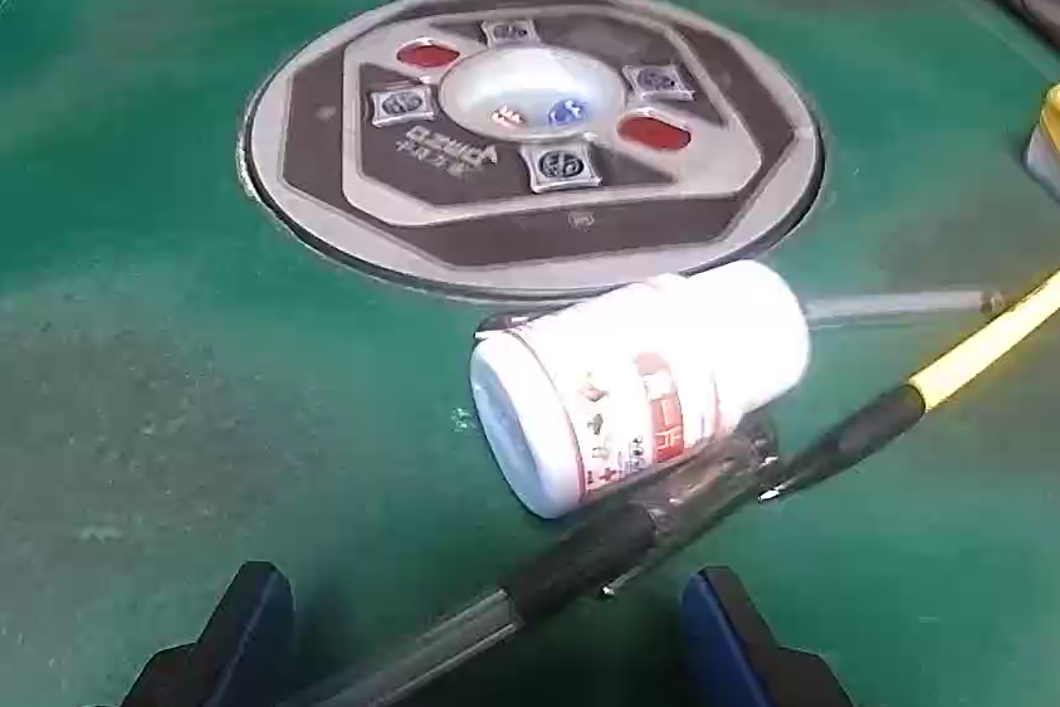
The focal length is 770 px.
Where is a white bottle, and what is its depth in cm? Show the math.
Location: (636, 389)
Edges: (606, 294), (684, 460)
Apparent size = sqrt((684 - 606)^2 + (460 - 294)^2) = 183 px
Actual size: about 3.3 cm
Distance from the camera = focal length * actual size / apparent size = 770 * 3.3 / 183 = 13.9 cm
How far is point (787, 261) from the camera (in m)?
0.195
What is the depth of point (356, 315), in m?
0.186
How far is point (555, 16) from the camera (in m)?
0.287
